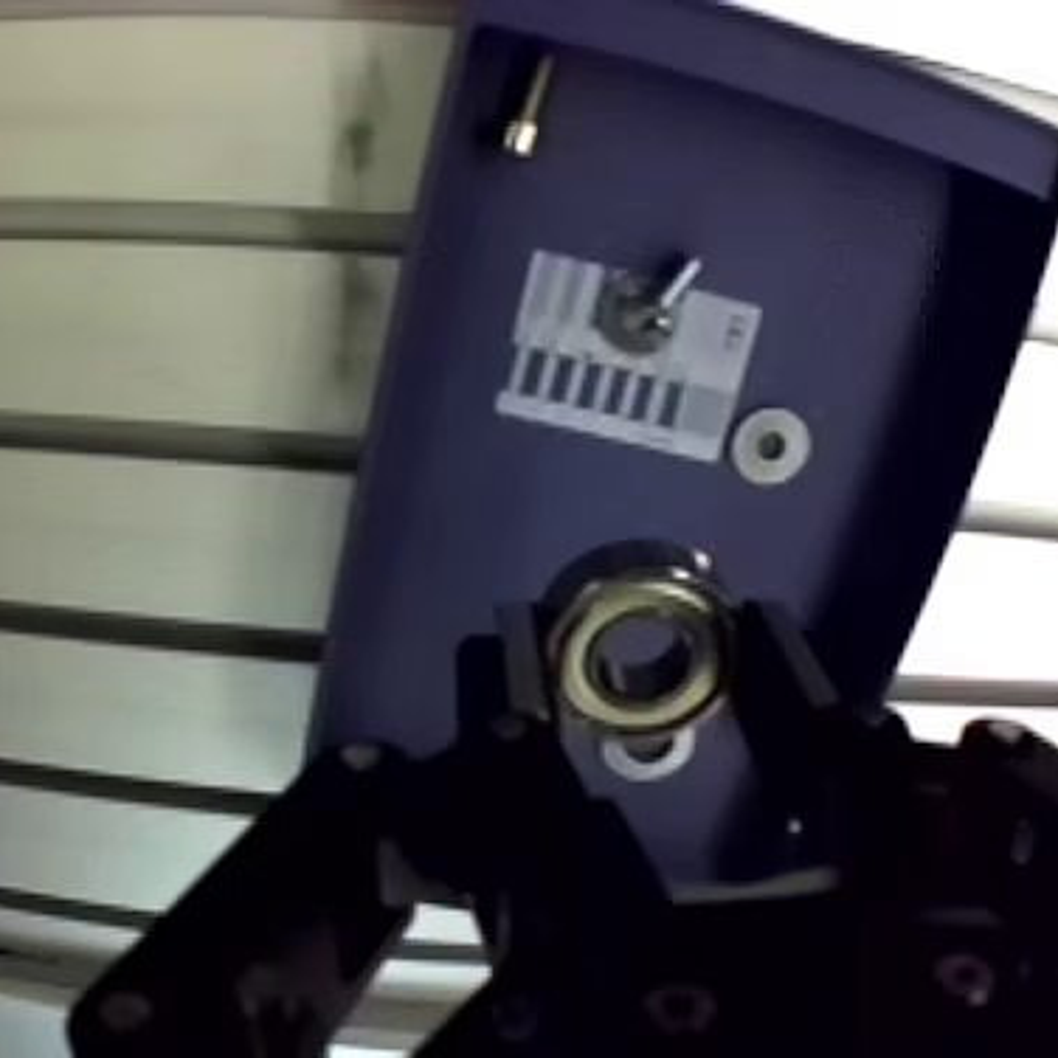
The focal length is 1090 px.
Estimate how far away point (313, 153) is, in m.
0.213
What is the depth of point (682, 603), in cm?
17.4
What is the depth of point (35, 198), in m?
0.221
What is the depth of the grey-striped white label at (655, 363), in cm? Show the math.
True span ≈ 5.1 cm
Edge pixels: (512, 330), (742, 384)
Apparent span = sqrt((742 - 512)^2 + (384 - 330)^2) = 236 px
Depth = focal length * true span / apparent span = 1090 * 5.1 / 236 = 23.6 cm
